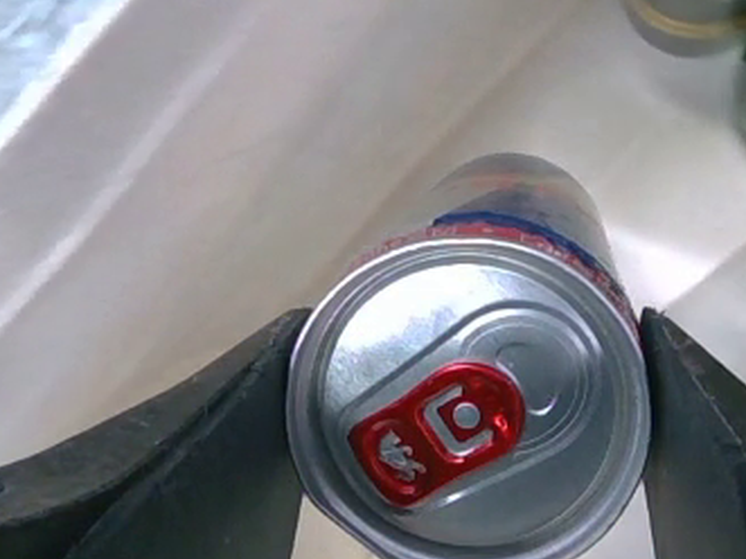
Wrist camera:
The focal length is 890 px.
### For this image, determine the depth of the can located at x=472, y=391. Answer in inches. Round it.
5in.

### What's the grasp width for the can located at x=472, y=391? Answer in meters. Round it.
0.05m.

